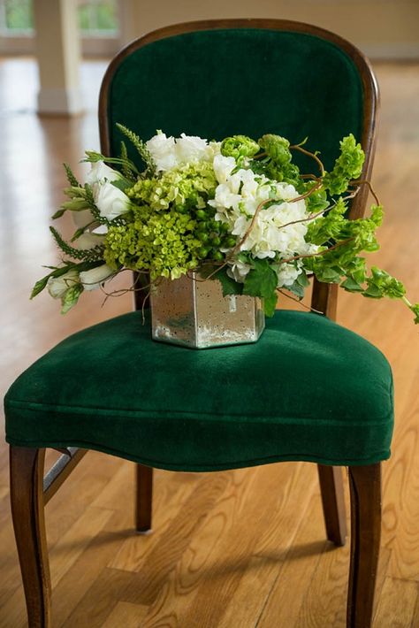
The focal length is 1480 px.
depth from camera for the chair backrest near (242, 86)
That's 248.1 centimeters.
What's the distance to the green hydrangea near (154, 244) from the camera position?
Maybe 201.9 centimeters.
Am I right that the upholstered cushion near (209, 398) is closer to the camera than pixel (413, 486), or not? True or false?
True.
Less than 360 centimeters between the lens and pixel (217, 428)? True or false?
True.
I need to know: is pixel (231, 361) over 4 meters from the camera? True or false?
False.
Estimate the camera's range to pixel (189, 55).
It's about 249.0 centimeters away.
